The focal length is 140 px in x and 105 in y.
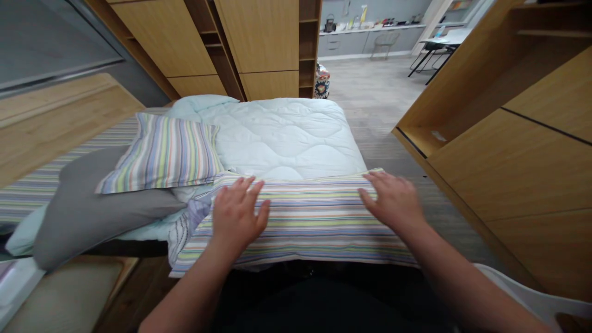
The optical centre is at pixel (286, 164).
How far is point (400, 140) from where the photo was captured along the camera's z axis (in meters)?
1.453

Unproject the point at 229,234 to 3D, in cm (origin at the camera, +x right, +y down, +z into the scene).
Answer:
(-10.0, 16.2, 25.0)

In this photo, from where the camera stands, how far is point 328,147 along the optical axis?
851 millimetres

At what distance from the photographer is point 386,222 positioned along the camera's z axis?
292 mm

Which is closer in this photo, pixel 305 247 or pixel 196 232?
pixel 305 247

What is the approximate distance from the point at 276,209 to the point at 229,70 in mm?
1985

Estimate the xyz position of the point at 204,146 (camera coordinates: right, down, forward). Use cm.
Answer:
(-41.8, -12.2, 72.3)

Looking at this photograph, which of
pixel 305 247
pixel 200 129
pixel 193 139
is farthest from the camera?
pixel 200 129

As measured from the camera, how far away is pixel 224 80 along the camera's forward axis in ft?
5.405

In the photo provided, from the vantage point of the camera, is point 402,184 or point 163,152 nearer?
point 402,184

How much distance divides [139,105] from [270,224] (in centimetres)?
191.8

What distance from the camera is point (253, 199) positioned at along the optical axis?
0.277 m

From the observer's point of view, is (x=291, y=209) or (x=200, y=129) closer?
(x=291, y=209)

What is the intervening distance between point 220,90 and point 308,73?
43.31 inches

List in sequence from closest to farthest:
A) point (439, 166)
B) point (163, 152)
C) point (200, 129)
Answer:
1. point (163, 152)
2. point (200, 129)
3. point (439, 166)

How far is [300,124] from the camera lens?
1032 mm

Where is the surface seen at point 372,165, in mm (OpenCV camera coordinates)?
(792, 12, 1313)

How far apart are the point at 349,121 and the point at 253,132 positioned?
1424mm

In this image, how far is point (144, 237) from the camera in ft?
1.715

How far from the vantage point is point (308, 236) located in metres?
0.400

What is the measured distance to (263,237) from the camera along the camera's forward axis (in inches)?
15.69

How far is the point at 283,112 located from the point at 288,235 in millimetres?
1117

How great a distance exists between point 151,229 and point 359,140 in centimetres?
176.2
